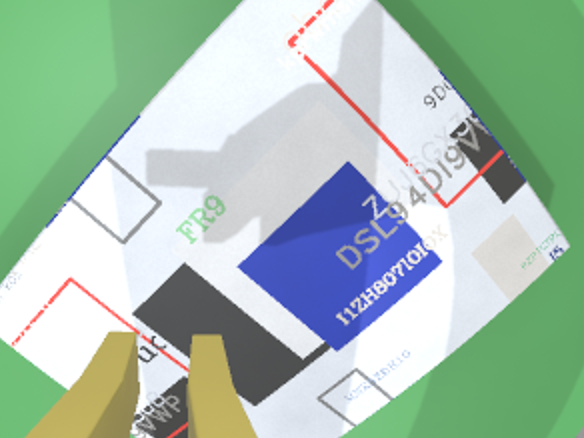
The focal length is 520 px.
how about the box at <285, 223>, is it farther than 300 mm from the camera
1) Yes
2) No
2)
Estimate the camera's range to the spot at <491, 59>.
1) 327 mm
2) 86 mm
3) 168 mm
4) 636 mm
3)
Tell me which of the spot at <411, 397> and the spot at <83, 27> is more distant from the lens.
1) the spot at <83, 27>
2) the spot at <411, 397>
2)
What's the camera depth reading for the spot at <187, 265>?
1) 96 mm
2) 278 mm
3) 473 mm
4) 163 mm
4)
